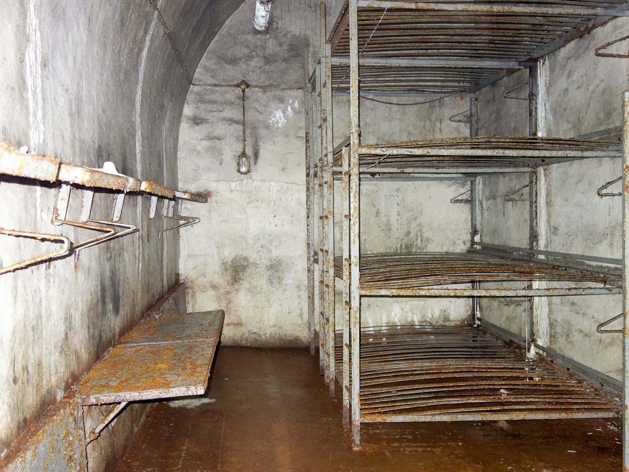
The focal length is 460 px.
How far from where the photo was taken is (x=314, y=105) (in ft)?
17.6

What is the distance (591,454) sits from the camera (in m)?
3.39

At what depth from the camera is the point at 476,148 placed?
3429 mm

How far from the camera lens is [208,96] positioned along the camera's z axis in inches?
229

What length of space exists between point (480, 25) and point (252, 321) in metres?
4.19

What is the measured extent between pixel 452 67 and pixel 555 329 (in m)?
2.81

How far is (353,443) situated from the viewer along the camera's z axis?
3590 millimetres

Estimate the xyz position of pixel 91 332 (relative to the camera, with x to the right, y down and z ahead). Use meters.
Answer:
(-1.28, 0.55, 2.61)

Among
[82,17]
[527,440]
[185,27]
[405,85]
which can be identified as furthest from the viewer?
[405,85]

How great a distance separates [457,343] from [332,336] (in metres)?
1.62

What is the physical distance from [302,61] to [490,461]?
15.9ft

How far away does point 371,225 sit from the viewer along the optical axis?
19.7 feet

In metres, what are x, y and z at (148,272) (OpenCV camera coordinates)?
(-1.48, 0.32, 4.07)

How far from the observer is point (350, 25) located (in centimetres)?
332

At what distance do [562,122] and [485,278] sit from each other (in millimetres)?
1989

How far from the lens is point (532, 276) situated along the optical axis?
3.59 meters

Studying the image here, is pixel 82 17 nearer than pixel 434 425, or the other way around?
pixel 82 17

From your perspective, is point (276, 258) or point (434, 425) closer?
point (434, 425)

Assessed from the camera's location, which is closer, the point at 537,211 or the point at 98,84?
the point at 98,84

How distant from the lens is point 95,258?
272cm

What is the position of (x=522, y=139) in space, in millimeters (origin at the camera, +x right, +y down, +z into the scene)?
(1416, -653, 3191)

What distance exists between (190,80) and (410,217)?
10.7 ft

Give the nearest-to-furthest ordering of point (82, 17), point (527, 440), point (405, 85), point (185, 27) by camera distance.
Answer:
point (82, 17)
point (527, 440)
point (185, 27)
point (405, 85)
